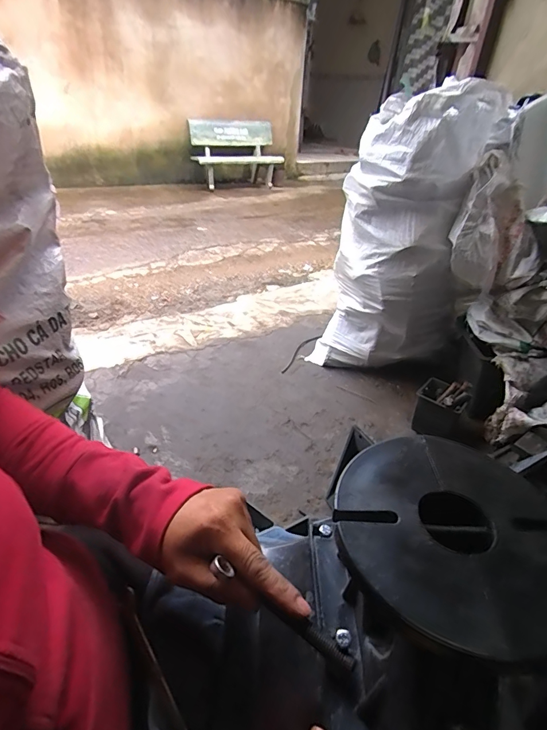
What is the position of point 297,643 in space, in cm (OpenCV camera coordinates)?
(1.9, 22.3, 32.0)

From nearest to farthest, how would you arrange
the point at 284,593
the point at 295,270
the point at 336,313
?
1. the point at 284,593
2. the point at 336,313
3. the point at 295,270

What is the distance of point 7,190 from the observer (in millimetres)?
489

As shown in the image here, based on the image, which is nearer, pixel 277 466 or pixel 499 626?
pixel 499 626

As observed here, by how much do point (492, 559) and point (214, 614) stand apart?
0.878 ft

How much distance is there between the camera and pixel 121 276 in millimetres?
2564

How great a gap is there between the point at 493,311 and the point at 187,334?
1147mm

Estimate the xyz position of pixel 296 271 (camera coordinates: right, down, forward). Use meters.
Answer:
(0.152, -0.627, 2.698)

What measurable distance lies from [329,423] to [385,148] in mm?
818

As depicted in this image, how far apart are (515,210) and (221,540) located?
45.47 inches

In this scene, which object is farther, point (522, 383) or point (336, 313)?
point (336, 313)

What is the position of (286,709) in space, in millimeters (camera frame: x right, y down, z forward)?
(10, 252, 293)

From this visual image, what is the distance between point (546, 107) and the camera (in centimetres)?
130.4

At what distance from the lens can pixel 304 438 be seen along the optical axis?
1189mm

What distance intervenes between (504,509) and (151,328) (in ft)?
5.710

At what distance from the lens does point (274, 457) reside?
111.2cm

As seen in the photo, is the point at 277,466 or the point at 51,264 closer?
the point at 51,264

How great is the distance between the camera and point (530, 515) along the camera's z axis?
203mm

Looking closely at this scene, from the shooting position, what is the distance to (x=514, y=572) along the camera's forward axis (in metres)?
0.179

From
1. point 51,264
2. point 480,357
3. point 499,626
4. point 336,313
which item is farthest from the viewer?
point 336,313

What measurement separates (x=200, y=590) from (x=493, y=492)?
0.687 ft

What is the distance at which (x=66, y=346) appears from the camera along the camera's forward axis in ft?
1.826

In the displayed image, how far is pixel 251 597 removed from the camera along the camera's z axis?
28.5 centimetres
